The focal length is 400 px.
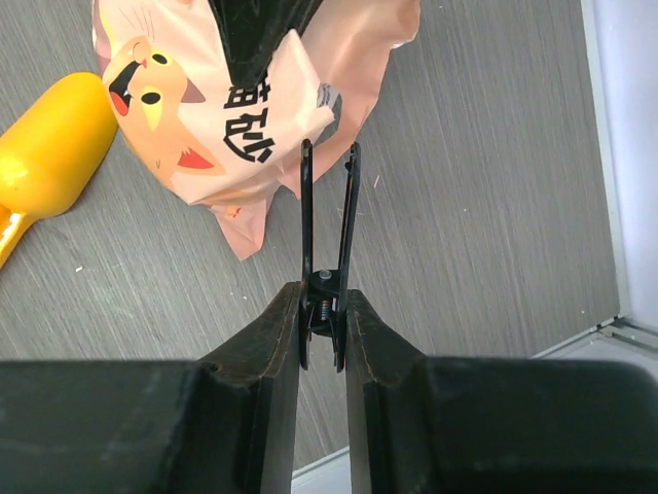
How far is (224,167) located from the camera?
0.672 feet

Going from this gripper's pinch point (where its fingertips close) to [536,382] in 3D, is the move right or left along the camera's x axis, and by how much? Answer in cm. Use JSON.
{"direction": "right", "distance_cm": 2.0}

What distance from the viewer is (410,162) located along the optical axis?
399mm

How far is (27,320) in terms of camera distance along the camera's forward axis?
32.2cm

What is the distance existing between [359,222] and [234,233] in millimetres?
119

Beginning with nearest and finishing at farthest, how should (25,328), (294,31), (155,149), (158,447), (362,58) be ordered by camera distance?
(158,447) < (294,31) < (362,58) < (155,149) < (25,328)

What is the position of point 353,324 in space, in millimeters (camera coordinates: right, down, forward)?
(6, 20, 104)

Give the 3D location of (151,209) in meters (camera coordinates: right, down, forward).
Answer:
(-0.150, -0.031, 0.337)

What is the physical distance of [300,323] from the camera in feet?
0.389

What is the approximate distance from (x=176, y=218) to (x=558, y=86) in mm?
421

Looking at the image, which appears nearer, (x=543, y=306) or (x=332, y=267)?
(x=332, y=267)

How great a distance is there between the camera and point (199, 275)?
35.6cm

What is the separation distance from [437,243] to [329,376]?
6.91 inches

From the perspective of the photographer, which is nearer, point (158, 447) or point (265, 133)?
point (158, 447)

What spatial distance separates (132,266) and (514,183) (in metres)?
0.391

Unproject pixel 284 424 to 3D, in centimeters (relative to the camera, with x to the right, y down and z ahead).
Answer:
(-0.9, 3.3, 7.5)

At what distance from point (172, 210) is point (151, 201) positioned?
1.8cm

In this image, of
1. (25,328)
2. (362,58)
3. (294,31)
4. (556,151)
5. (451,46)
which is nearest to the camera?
(294,31)

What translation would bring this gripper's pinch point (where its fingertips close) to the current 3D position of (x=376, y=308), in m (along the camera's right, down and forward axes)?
(0.050, 0.045, 0.261)

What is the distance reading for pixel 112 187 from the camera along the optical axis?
0.326 m

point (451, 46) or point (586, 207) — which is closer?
point (451, 46)

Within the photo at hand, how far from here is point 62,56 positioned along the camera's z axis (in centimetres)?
30.4

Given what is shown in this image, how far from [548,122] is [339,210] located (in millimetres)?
258

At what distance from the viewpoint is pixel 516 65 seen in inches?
16.44

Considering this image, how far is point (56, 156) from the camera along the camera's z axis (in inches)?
11.15

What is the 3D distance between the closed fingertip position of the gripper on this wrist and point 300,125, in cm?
7.8

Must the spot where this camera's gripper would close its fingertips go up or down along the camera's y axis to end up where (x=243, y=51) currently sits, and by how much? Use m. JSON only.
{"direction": "up", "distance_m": 0.106}
